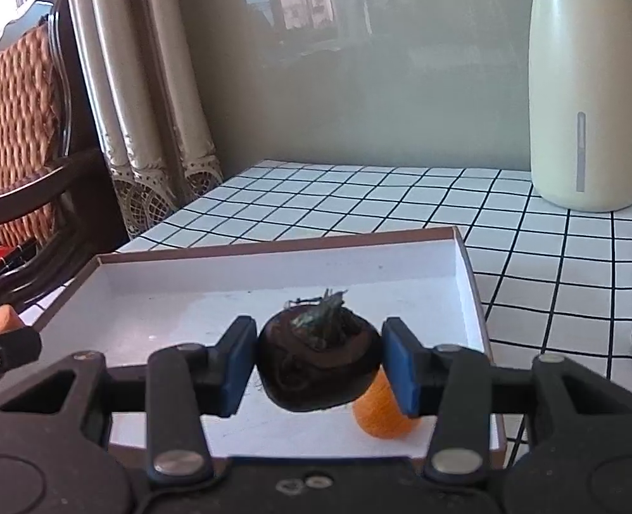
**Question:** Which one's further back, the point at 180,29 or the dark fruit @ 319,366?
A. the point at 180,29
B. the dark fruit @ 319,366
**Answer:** A

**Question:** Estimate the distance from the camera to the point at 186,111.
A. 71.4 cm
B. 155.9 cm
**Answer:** A

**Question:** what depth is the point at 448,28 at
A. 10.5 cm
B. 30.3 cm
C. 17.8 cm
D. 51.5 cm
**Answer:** D

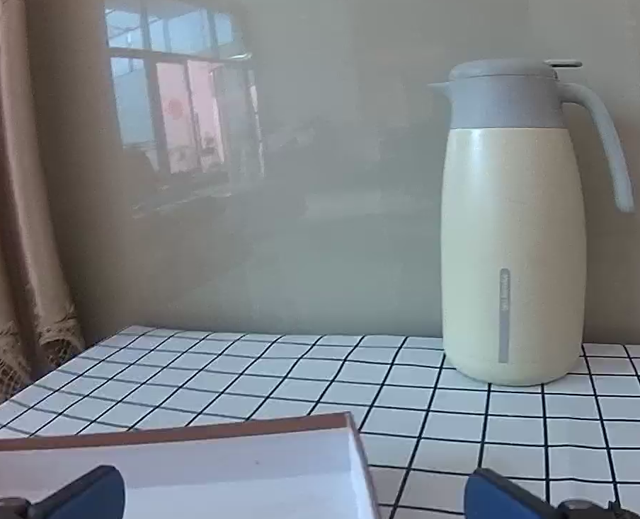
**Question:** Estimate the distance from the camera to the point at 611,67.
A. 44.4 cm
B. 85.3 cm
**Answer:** A

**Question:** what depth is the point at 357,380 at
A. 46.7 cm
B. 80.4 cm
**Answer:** A

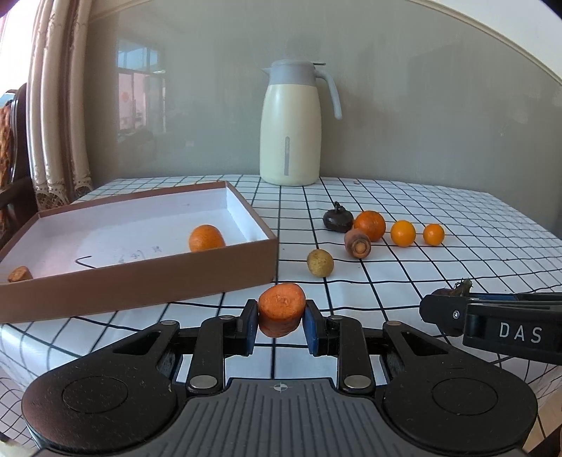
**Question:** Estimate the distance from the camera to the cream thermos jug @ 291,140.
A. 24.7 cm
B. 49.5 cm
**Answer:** B

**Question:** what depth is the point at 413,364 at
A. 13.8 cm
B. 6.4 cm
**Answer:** B

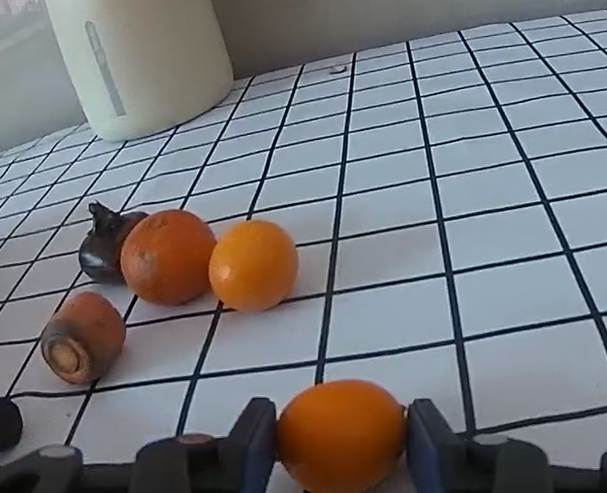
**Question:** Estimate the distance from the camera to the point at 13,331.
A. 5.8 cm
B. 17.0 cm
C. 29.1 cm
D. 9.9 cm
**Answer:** C

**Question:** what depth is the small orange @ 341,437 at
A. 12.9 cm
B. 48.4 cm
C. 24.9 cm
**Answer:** A

